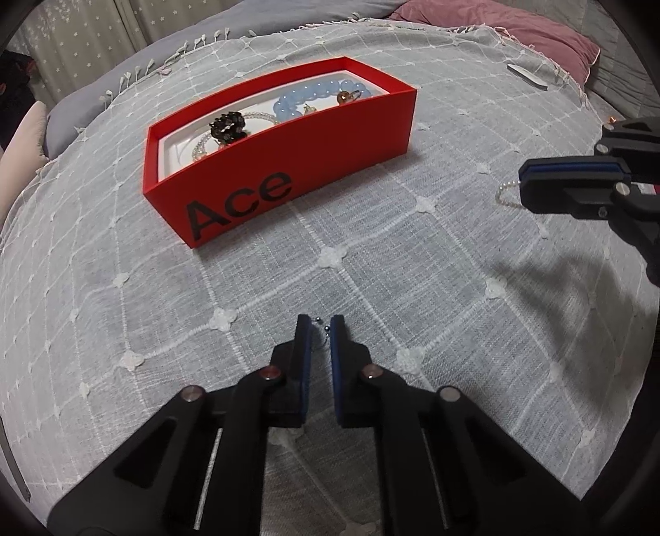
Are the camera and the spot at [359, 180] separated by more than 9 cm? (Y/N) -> Y.
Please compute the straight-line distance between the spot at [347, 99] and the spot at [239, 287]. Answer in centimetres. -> 14.5 cm.
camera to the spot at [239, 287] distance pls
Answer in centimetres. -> 14.1 cm.
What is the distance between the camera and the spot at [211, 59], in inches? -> 16.1 in.
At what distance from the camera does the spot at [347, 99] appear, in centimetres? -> 15.3 cm.
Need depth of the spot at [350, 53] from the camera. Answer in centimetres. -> 30.7 cm.
